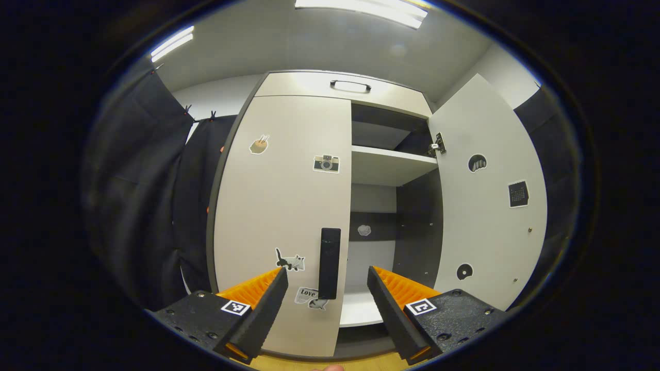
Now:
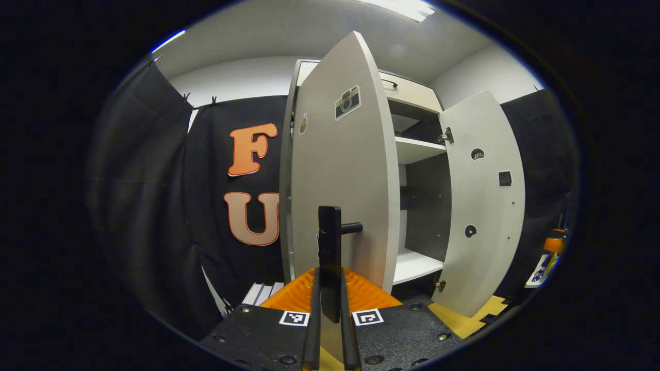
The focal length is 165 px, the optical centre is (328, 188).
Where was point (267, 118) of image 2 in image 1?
hidden
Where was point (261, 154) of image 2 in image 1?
hidden
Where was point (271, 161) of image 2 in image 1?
hidden
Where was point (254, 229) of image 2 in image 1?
hidden
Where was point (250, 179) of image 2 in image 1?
hidden
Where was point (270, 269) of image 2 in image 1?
hidden
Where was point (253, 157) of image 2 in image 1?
hidden
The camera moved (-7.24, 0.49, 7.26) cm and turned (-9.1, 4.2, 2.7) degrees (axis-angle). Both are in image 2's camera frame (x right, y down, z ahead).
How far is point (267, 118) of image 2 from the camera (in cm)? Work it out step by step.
Match in image 1: hidden, so can't triangulate
Estimated depth ≈ 31.0 cm
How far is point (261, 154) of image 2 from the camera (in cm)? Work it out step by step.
Match in image 1: hidden, so can't triangulate
Estimated depth ≈ 30.7 cm
